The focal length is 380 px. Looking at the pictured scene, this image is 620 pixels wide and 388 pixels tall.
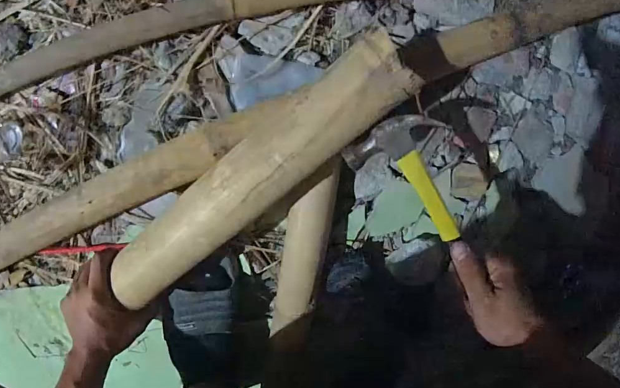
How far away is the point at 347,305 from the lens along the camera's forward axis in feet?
1.750

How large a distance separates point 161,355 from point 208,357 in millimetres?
77

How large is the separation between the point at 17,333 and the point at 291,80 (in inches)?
23.85

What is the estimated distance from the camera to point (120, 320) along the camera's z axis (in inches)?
15.46

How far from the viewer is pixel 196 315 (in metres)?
0.470

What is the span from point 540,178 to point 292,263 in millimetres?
423

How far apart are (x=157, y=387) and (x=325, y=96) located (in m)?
0.486

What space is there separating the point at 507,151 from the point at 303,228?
329mm

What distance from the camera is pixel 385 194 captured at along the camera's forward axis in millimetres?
540

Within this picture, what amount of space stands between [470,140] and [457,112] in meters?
0.051

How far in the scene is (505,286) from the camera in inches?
12.82

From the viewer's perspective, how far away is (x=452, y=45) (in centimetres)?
39.4

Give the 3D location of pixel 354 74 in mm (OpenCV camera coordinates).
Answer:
(40, -103, 319)

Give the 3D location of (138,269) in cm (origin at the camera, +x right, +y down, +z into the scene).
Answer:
(-18.4, 8.3, 38.0)

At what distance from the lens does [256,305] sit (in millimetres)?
523

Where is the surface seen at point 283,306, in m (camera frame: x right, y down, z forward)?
(-0.032, 0.148, 0.492)

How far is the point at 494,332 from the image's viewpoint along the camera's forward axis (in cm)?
31.3

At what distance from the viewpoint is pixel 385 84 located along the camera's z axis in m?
0.316
